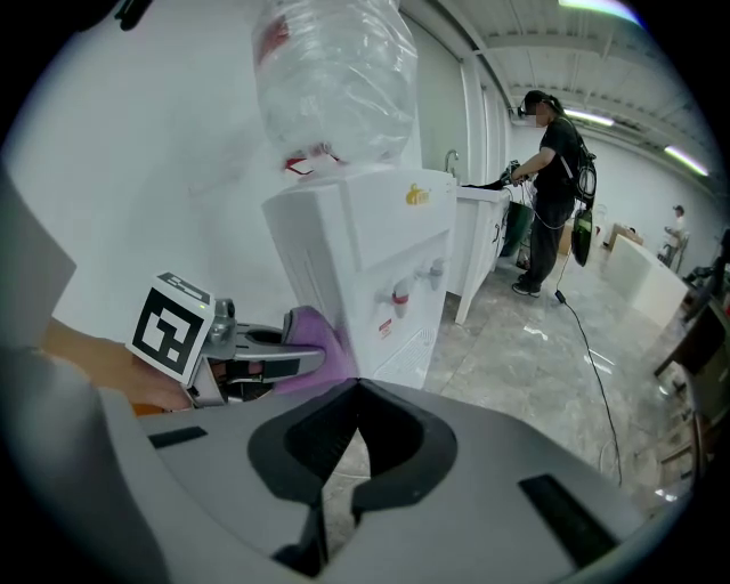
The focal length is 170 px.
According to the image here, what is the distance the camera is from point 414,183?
0.641 ft

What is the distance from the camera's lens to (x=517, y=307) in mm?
1012

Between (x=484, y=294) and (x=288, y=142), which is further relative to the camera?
(x=484, y=294)

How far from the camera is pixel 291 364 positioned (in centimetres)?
16.5

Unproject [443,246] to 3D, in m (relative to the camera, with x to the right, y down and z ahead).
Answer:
(0.162, -0.094, 0.328)

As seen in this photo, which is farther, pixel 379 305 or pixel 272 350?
pixel 379 305

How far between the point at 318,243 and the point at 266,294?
553mm

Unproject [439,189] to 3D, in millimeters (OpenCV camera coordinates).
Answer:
(120, -164, 237)

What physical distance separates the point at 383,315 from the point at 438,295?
0.17m

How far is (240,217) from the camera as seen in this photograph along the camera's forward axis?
1.518ft

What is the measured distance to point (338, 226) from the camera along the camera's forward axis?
16.0cm

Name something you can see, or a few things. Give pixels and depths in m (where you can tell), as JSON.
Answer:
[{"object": "cloth", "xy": [308, 337], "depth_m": 0.194}, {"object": "clear bottle", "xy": [330, 80]}, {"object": "person", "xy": [559, 195]}, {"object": "dispenser", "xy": [366, 262], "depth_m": 0.199}, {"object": "white counter", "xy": [485, 228], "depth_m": 0.672}]

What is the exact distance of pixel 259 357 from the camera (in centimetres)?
14.2

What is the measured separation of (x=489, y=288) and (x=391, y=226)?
1.44 m

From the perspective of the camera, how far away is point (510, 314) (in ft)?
3.20

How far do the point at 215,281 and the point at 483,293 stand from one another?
1597 mm

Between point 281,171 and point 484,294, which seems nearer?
point 281,171

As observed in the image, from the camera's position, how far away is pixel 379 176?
0.528 ft
